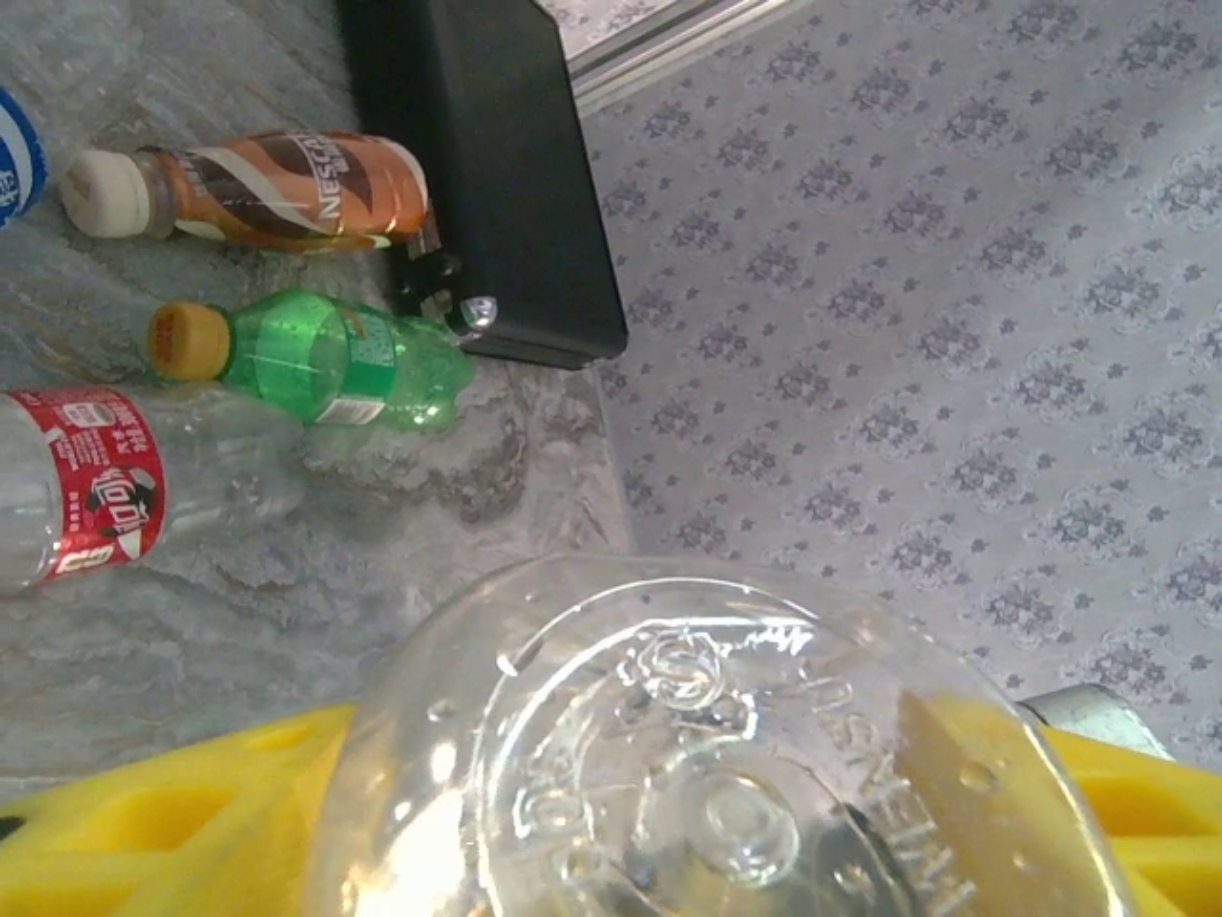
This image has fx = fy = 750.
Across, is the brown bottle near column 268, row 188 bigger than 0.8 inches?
yes

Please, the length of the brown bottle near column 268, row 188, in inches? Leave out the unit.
6.6

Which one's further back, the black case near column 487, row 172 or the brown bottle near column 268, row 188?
black case

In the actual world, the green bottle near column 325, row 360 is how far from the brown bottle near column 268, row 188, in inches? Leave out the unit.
3.3

